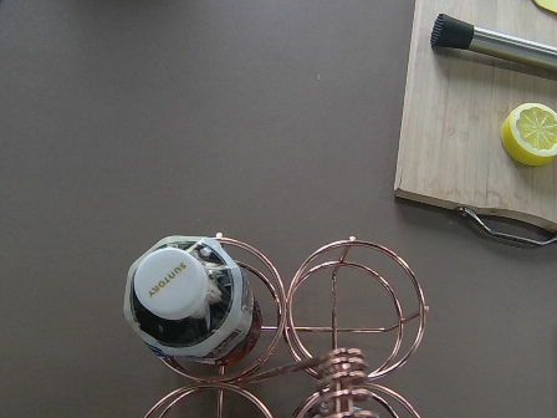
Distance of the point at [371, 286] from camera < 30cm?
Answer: No
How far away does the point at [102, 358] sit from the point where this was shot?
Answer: 44.7cm
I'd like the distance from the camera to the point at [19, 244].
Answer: 47.2cm
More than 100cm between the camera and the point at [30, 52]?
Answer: No
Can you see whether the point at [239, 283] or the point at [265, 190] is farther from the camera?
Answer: The point at [265, 190]
